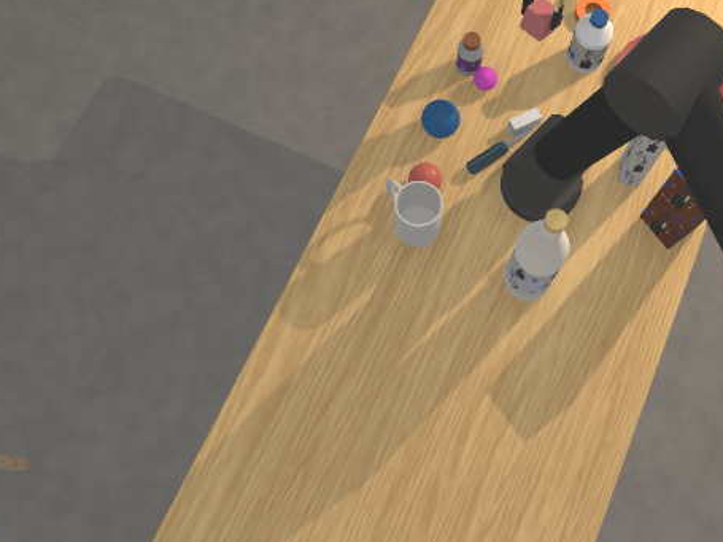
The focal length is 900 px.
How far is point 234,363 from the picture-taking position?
2383 mm

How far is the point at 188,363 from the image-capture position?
7.838 feet

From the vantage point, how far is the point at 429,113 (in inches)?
58.57

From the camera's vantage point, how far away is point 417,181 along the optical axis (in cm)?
140.3

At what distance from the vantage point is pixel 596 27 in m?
1.45

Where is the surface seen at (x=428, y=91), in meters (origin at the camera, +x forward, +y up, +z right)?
(1.565, 0.316, 0.117)

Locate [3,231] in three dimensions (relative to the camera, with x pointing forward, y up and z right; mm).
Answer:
(2507, 110, -943)

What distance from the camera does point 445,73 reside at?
157.3 centimetres

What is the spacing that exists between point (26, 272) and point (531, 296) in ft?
5.08

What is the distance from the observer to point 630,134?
1.09 m

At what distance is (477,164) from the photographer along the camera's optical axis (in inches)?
58.97

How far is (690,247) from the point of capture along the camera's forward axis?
1468mm

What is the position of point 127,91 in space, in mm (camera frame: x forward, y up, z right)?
(2607, 511, -659)

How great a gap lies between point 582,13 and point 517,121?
25.9cm

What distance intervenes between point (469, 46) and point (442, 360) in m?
0.52
